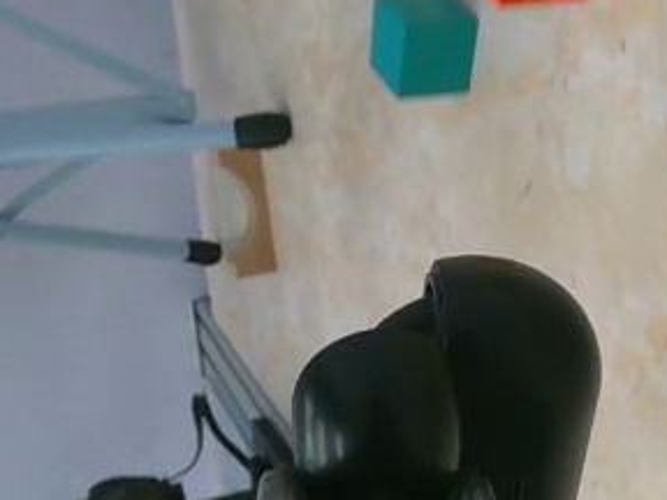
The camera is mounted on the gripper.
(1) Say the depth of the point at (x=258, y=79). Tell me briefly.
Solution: Approximately 57.2 centimeters.
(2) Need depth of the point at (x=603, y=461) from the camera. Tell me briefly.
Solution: 28.1 centimeters from the camera.
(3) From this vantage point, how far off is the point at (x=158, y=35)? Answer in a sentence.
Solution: That's 79.9 centimeters.
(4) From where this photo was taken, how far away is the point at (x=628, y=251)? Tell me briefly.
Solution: About 25.3 centimeters.
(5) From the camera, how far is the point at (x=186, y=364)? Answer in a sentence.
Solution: That's 90.4 centimeters.
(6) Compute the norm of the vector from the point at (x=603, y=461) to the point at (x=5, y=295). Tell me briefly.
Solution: Around 64.6 centimeters, point to point.
